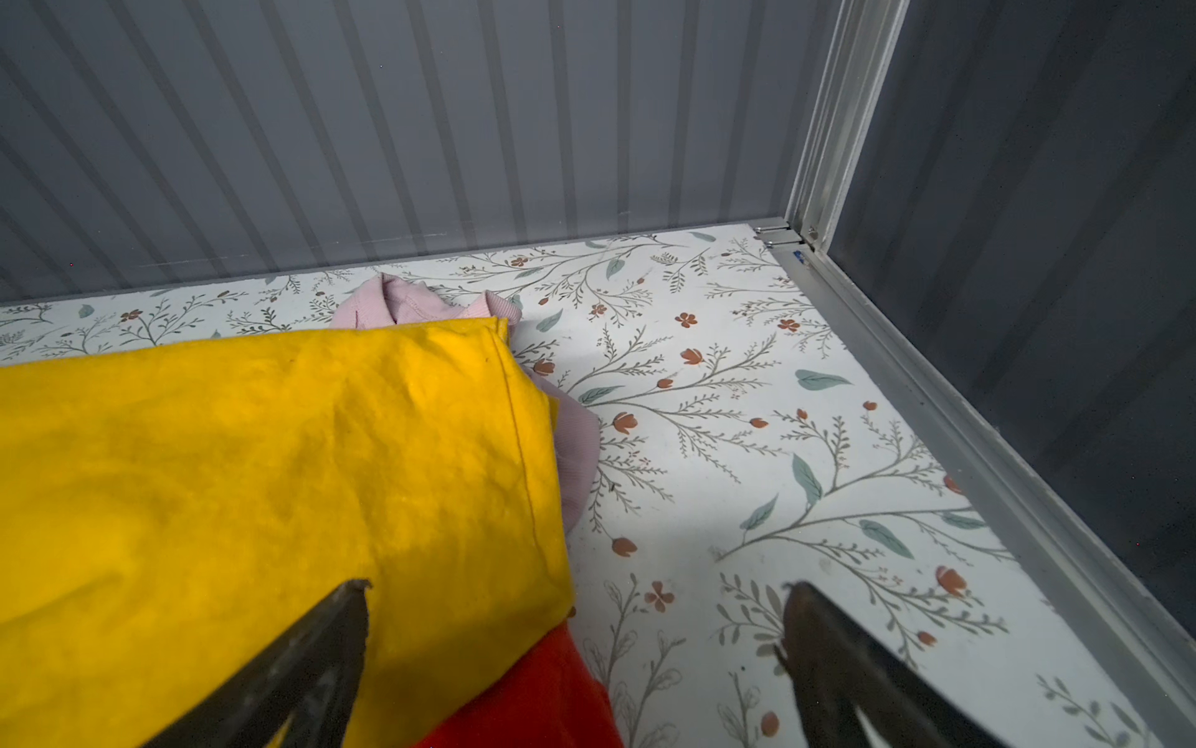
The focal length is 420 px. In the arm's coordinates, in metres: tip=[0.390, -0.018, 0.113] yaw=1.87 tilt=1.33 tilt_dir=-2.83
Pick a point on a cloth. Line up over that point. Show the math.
Cloth: at (388, 302)
Where the gripper would land: (582, 682)
Offset right in the picture ≈ -0.162 m
Offset up in the picture ≈ 0.268 m
Picture right, in the arm's axes = (cos(yaw), sin(yaw)) = (cos(1.87), sin(1.87)) = (-0.295, 0.956)
Picture up, in the arm's axes = (-sin(yaw), cos(yaw)) = (-0.956, -0.295)
Move = offset right × picture right + offset up × picture up = -0.162 × (-0.295, 0.956) + 0.268 × (-0.956, -0.295) = (-0.208, -0.234) m
Goal = tip + move = (0.390, -0.018) + (-0.208, -0.234) = (0.182, -0.252) m
Length of the move = √((-0.208)² + (-0.234)²) = 0.313 m
Lined up to begin with (within 0.02 m)? 0.313 ≥ 0.02, so no
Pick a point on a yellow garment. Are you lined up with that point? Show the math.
Yellow garment: at (222, 476)
Where the gripper would land: (582, 682)
Offset right in the picture ≈ -0.089 m
Offset up in the picture ≈ 0.025 m
Picture right, in the arm's axes = (cos(yaw), sin(yaw)) = (cos(1.87), sin(1.87)) = (-0.295, 0.956)
Picture up, in the arm's axes = (-sin(yaw), cos(yaw)) = (-0.956, -0.295)
Move = offset right × picture right + offset up × picture up = -0.089 × (-0.295, 0.956) + 0.025 × (-0.956, -0.295) = (0.002, -0.092) m
Goal = tip + move = (0.390, -0.018) + (0.002, -0.092) = (0.392, -0.110) m
Length of the move = √(0.002² + (-0.092)²) = 0.092 m
Lined up (within 0.02 m)? 0.092 ≥ 0.02, so no
